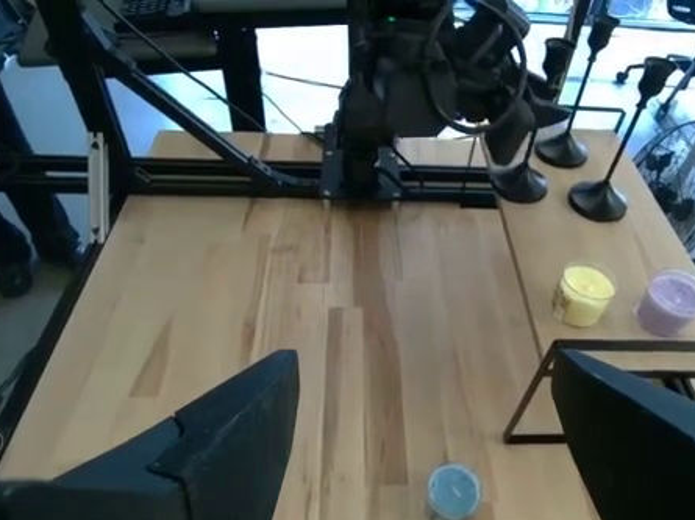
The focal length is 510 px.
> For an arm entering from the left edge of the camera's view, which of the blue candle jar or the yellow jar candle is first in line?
The blue candle jar
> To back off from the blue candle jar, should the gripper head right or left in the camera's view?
Left
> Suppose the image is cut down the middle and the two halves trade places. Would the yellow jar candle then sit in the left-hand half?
Yes
